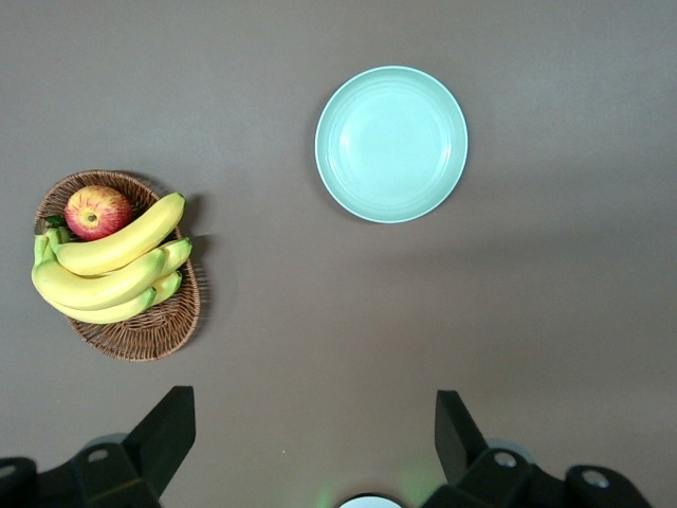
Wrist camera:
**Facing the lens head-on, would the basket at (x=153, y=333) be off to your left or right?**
right

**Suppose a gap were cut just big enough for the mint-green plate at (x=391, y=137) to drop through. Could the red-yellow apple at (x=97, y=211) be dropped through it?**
yes

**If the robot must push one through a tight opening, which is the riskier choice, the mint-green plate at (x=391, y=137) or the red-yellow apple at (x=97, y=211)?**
the mint-green plate

